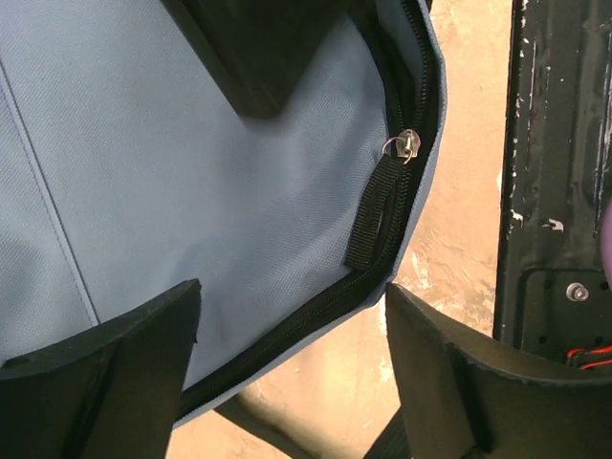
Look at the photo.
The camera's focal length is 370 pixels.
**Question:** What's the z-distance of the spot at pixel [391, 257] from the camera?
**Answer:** around 153mm

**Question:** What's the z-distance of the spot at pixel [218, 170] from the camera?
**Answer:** around 176mm

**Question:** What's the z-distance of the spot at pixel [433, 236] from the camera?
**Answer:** around 270mm

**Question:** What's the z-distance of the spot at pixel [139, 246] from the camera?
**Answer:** around 175mm

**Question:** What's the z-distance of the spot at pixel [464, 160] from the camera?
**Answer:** around 265mm

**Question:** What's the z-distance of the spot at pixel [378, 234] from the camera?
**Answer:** around 153mm

